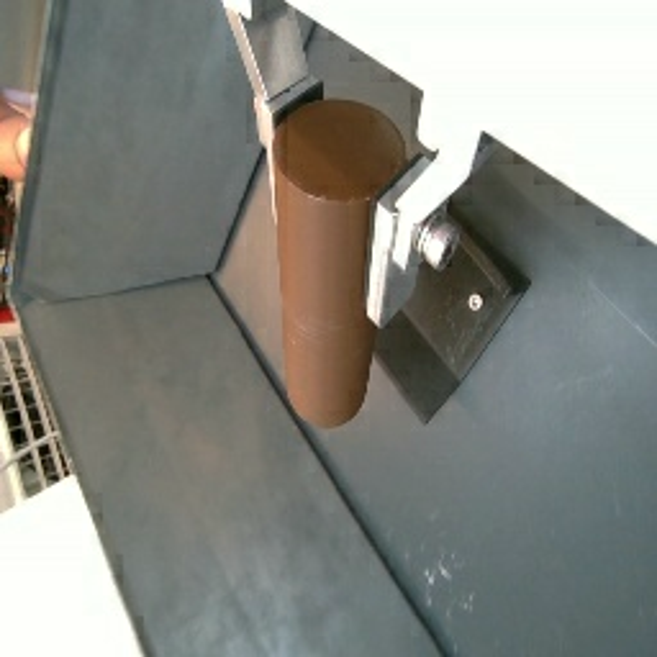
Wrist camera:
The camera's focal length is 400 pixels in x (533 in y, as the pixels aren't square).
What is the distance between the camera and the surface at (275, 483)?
15.8 inches
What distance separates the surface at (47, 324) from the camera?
18.9 inches
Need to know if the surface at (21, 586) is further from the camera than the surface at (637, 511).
yes
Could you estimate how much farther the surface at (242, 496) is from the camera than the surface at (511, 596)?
3.2 inches
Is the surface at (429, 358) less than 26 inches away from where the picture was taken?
yes
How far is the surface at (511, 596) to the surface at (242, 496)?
9.7 inches
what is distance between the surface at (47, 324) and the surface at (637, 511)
23.3 inches
